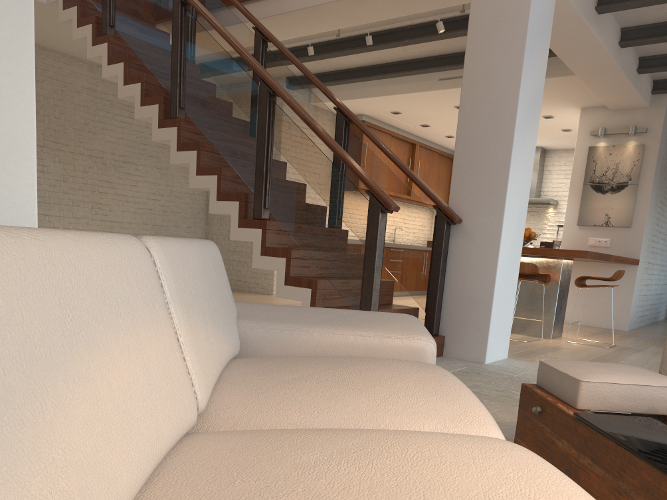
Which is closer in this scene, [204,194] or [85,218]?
[85,218]

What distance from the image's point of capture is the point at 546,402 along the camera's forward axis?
76.7 inches

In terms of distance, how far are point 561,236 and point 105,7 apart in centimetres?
823

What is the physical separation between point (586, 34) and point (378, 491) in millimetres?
5595

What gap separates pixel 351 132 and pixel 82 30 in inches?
108

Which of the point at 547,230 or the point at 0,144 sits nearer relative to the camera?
the point at 0,144

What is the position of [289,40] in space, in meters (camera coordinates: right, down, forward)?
(-0.50, -2.34, 7.16)

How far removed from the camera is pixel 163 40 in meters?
5.09

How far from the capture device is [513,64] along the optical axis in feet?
14.0

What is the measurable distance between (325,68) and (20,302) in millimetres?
7856

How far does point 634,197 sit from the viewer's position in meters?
7.53

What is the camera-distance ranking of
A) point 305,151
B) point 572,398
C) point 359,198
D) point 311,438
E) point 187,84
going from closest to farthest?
point 311,438, point 572,398, point 359,198, point 305,151, point 187,84

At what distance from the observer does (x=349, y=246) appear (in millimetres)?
3860

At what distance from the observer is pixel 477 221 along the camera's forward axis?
434cm

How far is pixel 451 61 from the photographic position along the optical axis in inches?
282

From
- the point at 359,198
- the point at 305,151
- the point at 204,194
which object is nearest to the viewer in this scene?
the point at 359,198

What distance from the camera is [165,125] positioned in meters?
4.98

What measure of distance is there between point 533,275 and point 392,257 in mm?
2023

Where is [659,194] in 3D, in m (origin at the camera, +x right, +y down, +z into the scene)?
(4.28, -0.71, 7.88)

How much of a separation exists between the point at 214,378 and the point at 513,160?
3.40 m

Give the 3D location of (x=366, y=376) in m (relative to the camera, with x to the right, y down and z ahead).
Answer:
(0.09, 0.33, 1.47)

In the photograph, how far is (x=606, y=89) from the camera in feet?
22.8
